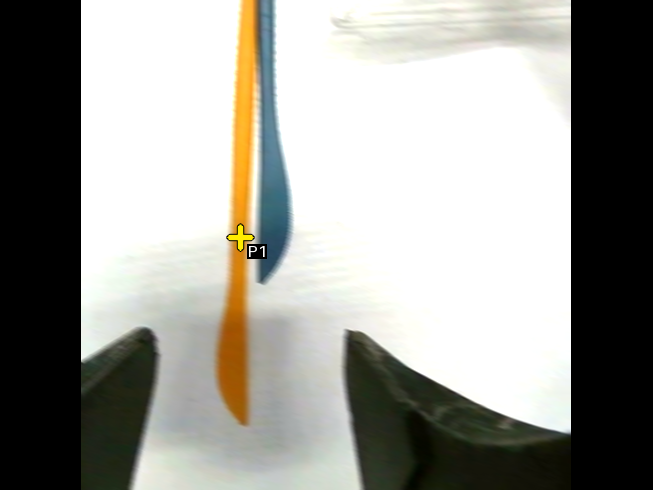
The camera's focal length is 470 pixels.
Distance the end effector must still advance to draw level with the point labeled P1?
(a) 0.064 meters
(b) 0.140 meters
(a) 0.064 meters

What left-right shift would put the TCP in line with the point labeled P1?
0.006 meters to the left

